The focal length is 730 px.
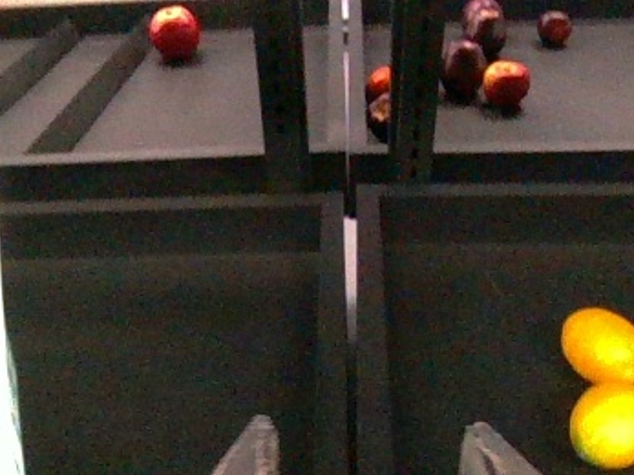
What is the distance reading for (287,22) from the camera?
2.641ft

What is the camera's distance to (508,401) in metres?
0.67

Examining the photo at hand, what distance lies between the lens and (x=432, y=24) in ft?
2.70

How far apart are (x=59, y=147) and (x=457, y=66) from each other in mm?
650

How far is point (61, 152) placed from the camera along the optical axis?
1.10 m

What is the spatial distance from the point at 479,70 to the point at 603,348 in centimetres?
66.1

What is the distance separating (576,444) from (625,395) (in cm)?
6.0

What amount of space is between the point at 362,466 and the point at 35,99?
39.41 inches

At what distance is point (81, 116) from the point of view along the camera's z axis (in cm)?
118.5

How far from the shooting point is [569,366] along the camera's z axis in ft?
2.33

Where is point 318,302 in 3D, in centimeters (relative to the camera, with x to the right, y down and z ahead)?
(0.2, 6.7, 74.2)

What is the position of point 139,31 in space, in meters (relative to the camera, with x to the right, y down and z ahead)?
(-0.358, -0.413, 1.486)

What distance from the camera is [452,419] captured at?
655 millimetres

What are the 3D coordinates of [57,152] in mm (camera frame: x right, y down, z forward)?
(-389, -127, 1093)

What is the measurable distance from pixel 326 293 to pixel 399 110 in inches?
10.07

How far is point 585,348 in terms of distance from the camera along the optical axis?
2.280 ft

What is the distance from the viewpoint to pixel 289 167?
35.29 inches
